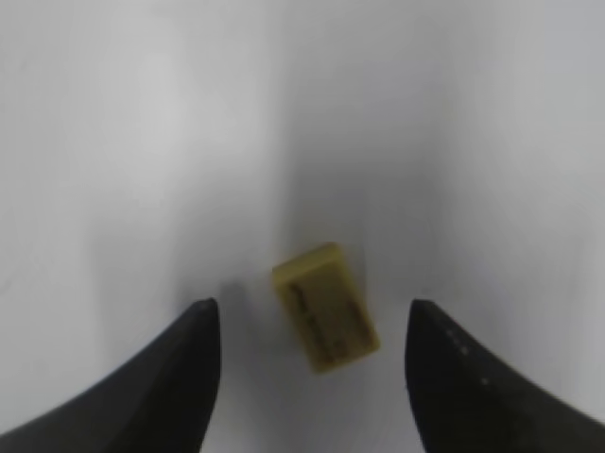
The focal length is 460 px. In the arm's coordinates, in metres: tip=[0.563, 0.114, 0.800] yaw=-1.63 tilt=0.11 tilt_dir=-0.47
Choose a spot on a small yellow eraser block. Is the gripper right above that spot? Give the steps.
Small yellow eraser block: at (316, 288)
Going straight down, the gripper lands at: (311, 325)
Error right in the image ≈ 0.001 m
Error up in the image ≈ 0.011 m
Image right, in the arm's axes = (cos(yaw), sin(yaw)) = (cos(-1.63), sin(-1.63)) = (-0.059, -0.998)
Image up, in the arm's axes = (-sin(yaw), cos(yaw)) = (0.998, -0.059)
Move = error right * image right + error up * image up = 0.001 * (-0.059, -0.998) + 0.011 * (0.998, -0.059) = (0.011, -0.002) m
New position = tip + move = (0.563, 0.114) + (0.011, -0.002) = (0.574, 0.112) m
Distance to move = sqrt(0.011^2 + (-0.002)^2) = 0.011 m
Lined up (within 0.02 m)? 0.011 < 0.02, so yes
